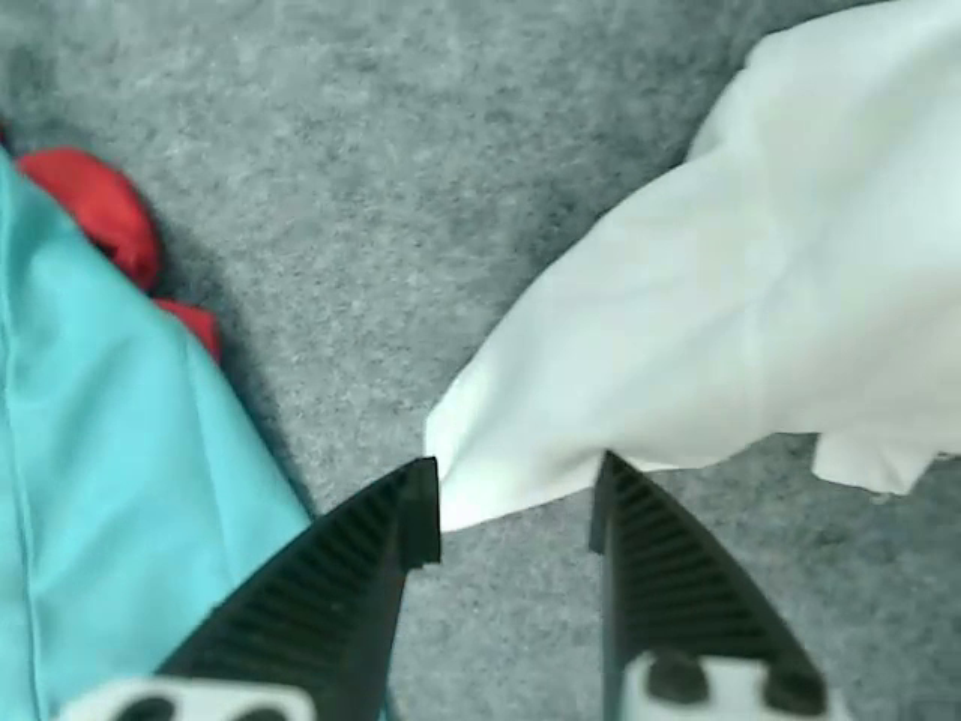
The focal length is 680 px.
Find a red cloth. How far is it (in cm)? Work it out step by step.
Location: (98, 212)
Endpoints: (115, 263), (155, 222)
Size in pixels = √((155 - 115)² + (263 - 222)²) = 57 px
Real size ≈ 1.4 cm
Distance = focal length · real size / size in pixels = 680 · 1.4 / 57 = 16.7 cm
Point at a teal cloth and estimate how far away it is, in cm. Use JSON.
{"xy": [107, 451], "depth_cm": 16.3}
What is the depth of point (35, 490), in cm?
16.0
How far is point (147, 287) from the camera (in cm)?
17.3
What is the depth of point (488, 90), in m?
0.161
